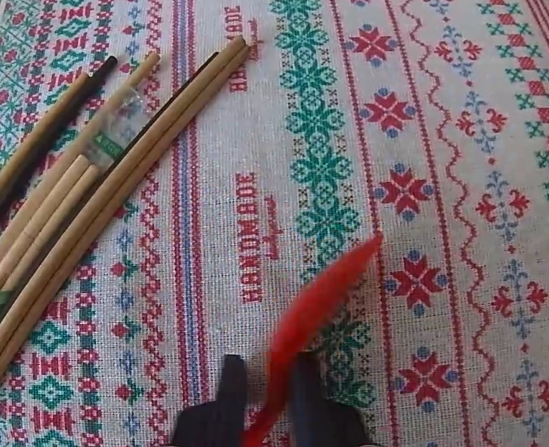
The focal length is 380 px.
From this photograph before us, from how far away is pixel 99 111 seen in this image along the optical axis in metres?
0.153

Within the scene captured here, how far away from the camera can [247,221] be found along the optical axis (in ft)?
0.462

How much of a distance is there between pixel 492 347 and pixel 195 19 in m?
0.156

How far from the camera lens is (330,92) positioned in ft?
0.496

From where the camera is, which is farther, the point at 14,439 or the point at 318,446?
the point at 14,439

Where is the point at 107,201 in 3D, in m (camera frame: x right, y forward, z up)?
(-0.054, 0.142, 0.007)

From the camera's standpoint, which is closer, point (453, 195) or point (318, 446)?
point (318, 446)

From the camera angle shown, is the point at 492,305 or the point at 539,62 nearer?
the point at 492,305

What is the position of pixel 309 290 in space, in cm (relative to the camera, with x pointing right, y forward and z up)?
(1.0, 13.1, -1.9)

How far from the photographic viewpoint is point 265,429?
121mm

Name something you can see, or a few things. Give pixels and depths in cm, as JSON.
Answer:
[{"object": "chopsticks", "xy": [19, 260], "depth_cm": 13.7}, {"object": "red plastic spoon", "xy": [318, 304], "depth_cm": 12.8}]

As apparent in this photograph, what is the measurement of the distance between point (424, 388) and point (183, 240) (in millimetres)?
85

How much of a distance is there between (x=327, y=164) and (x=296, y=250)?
0.030 m

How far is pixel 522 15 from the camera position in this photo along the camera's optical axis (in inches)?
6.08

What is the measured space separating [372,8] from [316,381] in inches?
5.33

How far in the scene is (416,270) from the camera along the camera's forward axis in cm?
13.2

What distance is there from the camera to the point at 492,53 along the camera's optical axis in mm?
150

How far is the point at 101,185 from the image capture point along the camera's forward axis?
14.1cm
